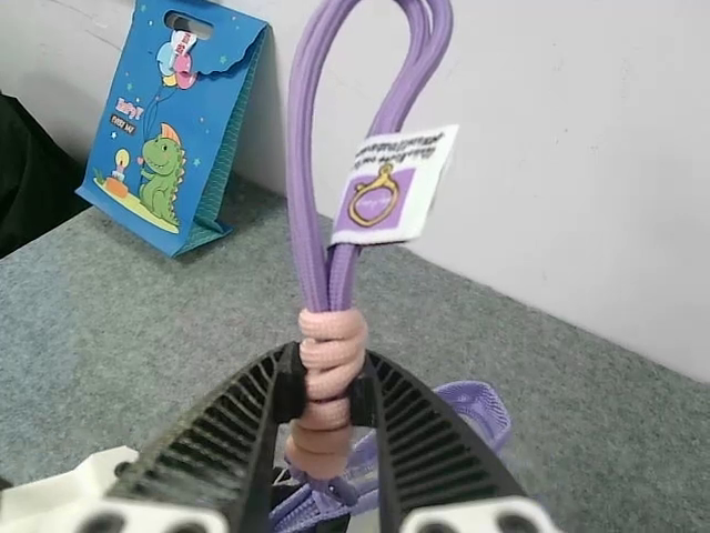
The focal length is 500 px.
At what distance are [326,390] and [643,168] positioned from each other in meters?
0.352

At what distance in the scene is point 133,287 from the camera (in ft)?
1.791

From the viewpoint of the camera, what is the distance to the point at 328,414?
0.118 m

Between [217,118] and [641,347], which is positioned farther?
[217,118]

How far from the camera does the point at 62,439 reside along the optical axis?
1.383 ft

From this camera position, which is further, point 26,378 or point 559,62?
point 26,378

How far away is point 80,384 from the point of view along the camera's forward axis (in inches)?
18.06

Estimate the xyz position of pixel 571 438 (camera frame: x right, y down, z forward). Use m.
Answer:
(0.170, 0.140, 0.414)

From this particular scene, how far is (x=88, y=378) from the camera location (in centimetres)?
46.4

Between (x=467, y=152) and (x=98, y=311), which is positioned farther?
(x=98, y=311)

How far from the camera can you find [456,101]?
0.434m

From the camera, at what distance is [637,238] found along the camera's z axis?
1.341ft

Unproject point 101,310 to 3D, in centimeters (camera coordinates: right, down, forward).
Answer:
(-27.4, 4.5, 52.3)

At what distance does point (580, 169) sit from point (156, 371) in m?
0.411

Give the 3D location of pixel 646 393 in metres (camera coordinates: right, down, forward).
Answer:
(0.247, 0.111, 0.441)

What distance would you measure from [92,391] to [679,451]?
503 millimetres

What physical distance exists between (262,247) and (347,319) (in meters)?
0.482

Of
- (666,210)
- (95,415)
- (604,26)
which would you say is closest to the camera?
(604,26)

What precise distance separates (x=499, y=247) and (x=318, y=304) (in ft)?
1.330

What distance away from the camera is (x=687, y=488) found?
38.3 centimetres

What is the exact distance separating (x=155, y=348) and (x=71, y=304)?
0.398 feet

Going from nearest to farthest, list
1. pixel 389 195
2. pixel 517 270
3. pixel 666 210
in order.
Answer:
1. pixel 389 195
2. pixel 666 210
3. pixel 517 270

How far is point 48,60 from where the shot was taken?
794 mm
